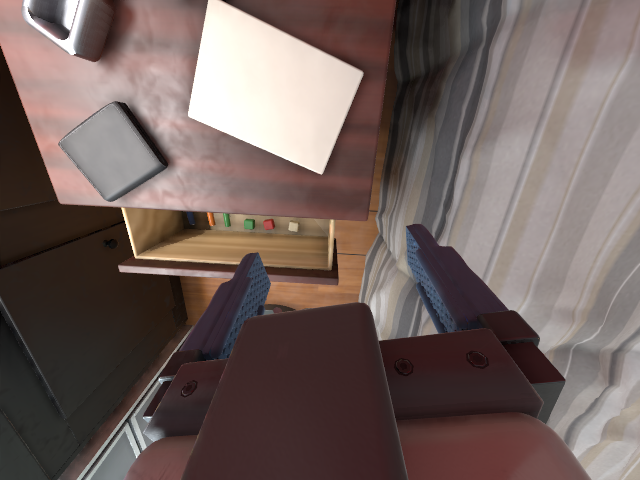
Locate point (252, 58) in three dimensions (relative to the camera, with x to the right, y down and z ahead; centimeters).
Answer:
(-8.0, -21.4, 28.0)

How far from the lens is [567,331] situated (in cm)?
30.0

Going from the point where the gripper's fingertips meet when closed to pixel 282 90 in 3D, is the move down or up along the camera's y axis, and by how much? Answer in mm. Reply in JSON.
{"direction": "up", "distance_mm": 195}

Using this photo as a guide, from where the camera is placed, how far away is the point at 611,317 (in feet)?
0.99

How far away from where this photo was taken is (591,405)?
1.172 ft

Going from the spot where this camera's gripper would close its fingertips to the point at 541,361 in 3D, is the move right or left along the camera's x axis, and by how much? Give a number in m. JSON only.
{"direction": "right", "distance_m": 0.052}

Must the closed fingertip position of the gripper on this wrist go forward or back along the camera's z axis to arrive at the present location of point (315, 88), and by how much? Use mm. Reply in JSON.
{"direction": "forward", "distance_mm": 131}

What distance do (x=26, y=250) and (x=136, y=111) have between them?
0.47 meters

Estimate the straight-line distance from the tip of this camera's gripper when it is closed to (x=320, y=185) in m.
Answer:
0.20

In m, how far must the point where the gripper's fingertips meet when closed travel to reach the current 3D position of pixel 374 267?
0.59

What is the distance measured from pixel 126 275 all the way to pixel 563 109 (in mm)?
1024

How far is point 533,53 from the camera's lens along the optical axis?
0.801ft

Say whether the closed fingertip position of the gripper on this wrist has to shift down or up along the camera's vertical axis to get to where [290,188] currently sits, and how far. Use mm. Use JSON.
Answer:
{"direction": "up", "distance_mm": 86}

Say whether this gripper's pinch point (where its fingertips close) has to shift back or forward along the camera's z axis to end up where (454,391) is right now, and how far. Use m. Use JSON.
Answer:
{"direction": "back", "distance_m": 0.104}

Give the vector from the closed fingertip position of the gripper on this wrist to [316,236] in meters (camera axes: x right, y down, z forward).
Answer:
(-0.017, -0.020, 0.442)

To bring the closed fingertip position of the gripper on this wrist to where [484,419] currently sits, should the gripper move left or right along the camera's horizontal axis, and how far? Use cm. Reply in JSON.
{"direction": "right", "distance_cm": 2.5}

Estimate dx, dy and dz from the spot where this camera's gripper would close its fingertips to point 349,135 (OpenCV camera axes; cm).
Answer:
(3.0, -15.0, 15.6)

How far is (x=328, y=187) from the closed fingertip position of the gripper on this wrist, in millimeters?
203

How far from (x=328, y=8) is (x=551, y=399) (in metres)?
0.37

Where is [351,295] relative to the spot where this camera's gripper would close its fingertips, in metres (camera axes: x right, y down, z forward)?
(0.132, 0.237, 0.902)
